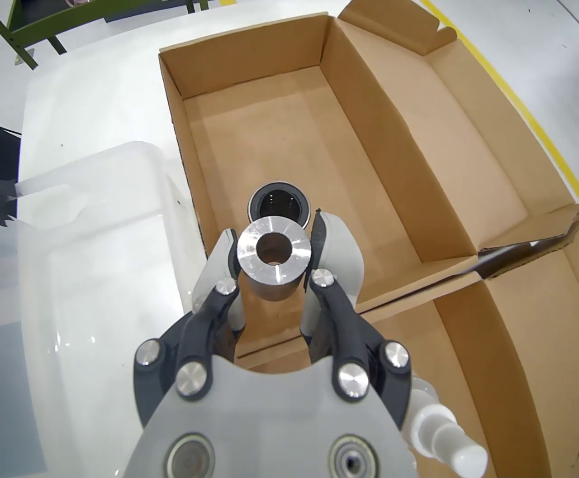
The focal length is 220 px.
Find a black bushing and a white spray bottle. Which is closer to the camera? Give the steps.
Black bushing: at (280, 205), depth ≈ 18.1 cm
White spray bottle: at (444, 433), depth ≈ 8.6 cm
Compare the depths: 8.6 < 18.1
Answer: white spray bottle
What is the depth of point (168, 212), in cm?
14.5
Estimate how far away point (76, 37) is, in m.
1.144
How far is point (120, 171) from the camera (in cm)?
17.4
